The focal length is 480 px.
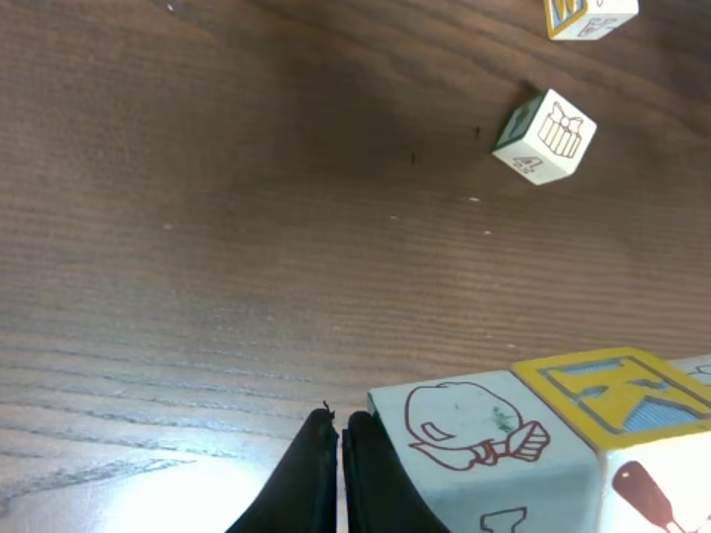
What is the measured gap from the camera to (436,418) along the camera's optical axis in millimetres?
91

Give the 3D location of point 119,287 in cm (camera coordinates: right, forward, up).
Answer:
(-9.8, 19.7, -0.9)

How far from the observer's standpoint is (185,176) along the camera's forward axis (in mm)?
205

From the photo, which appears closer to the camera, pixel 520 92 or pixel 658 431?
pixel 658 431

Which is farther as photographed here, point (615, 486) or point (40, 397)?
point (40, 397)

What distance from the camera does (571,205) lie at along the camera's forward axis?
0.26 m

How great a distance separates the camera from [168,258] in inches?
7.96

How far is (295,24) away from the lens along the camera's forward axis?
0.719 feet

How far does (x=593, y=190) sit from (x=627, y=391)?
191mm

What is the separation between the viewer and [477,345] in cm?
24.0

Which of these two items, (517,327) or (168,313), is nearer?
(168,313)

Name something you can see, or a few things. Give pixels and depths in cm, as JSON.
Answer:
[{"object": "red line drawing", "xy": [468, 430], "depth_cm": 8.8}]

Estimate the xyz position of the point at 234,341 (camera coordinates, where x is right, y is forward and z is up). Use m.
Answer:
(-0.053, 0.209, -0.033)

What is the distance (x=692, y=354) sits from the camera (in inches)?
10.90

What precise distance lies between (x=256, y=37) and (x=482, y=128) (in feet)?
0.38

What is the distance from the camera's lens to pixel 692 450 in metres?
0.08

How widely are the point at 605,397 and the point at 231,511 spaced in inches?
6.78

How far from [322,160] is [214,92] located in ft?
0.18
